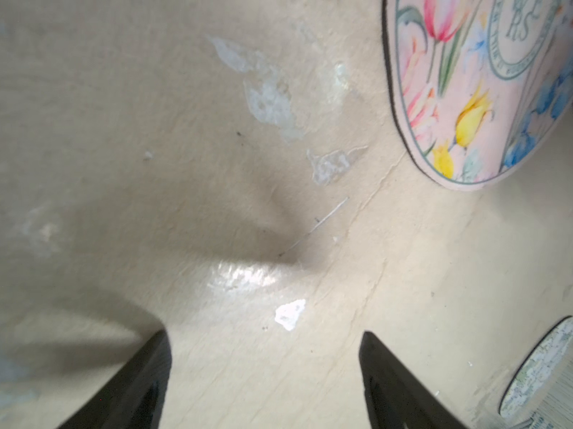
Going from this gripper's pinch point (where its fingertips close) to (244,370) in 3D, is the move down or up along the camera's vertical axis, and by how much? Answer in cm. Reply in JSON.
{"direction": "down", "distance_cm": 2.2}

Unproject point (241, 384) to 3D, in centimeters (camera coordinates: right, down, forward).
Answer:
(-2.3, 7.8, 11.9)

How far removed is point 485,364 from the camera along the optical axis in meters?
0.267

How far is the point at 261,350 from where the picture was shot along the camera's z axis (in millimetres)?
117

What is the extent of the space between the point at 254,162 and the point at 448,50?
100 millimetres

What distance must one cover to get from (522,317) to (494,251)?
0.144 metres

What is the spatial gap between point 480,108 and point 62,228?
187mm

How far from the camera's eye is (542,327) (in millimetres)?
316

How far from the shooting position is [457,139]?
0.424ft

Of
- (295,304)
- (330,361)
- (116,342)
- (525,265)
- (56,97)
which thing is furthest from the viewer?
(525,265)

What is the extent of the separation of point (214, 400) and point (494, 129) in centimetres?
20.1

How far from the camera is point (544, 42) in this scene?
0.136 meters

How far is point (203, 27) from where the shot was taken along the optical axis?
6.6 centimetres

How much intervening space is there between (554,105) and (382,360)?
193 millimetres

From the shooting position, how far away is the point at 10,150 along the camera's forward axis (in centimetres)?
5.7

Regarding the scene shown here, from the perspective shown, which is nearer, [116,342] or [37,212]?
[37,212]

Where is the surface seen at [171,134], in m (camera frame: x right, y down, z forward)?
(-0.035, -0.023, 0.071)

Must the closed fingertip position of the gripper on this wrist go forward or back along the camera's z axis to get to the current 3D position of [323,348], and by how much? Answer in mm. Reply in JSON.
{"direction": "forward", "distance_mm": 42}

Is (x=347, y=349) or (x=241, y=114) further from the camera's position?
(x=347, y=349)

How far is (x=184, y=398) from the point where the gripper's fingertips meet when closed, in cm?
5.1

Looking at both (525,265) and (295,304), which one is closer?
(295,304)

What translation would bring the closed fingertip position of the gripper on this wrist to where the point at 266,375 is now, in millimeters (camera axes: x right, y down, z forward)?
(-6, 29, 29)

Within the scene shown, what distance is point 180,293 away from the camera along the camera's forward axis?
9.0 cm

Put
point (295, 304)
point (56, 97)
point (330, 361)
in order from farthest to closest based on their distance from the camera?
point (330, 361)
point (295, 304)
point (56, 97)

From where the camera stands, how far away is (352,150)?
0.337 feet

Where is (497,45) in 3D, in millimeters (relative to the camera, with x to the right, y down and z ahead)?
(103, -77, 121)

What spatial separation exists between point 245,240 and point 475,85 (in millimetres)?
133
